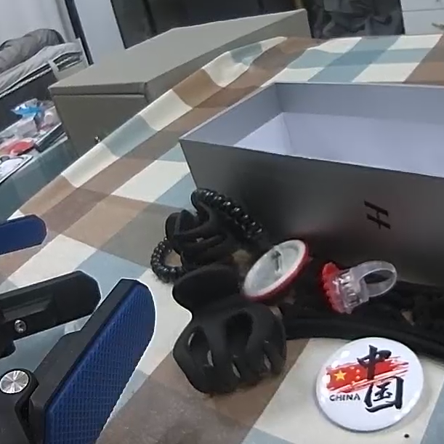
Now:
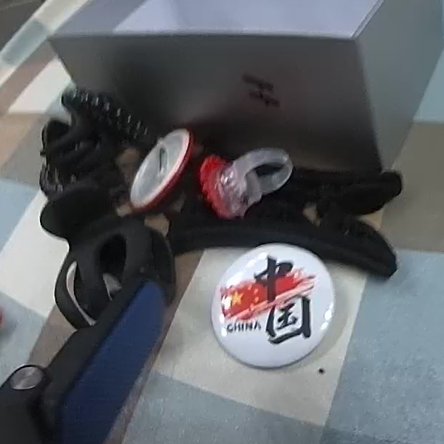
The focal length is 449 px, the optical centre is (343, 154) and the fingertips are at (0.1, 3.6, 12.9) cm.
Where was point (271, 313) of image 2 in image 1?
[369, 389]
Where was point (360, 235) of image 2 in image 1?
out of view
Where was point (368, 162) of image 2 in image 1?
out of view
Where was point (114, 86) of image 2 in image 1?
[239, 193]
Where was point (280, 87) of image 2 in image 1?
[393, 213]
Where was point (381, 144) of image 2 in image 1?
out of view
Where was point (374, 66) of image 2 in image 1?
out of view
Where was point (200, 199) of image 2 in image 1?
[313, 296]
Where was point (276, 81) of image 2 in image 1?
[391, 208]
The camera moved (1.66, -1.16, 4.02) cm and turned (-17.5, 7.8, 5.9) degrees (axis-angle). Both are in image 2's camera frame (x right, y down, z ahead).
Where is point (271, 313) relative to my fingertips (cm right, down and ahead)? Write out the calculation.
Same point in image 1: (369, 389)
Lens distortion: too large to triangulate
Depth by eye: about 13.4 cm
Right of the camera: about -2.3 cm
Down from the camera: about 5.0 cm
From the fingertips = (right, down, depth) - fingertips = (-2.3, 5.0, 13.4) - (0.1, 3.6, 12.9) = (-2.4, 1.4, 0.5) cm
Between the fingers? maybe
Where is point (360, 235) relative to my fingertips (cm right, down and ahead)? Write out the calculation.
Same point in image 1: out of view, so can't triangulate
Depth by eye: about 14.5 cm
Right of the camera = (x - centre x) * depth / focal length = (360 - 343) * 14.5 / 449 = 0.5 cm
Down from the camera = (y - centre y) * depth / focal length = (235 - 154) * 14.5 / 449 = 2.6 cm
From the fingertips = (right, down, depth) - fingertips = (0.5, 2.6, 14.5) - (0.1, 3.6, 12.9) = (0.4, -1.0, 1.6) cm
Between the fingers? no
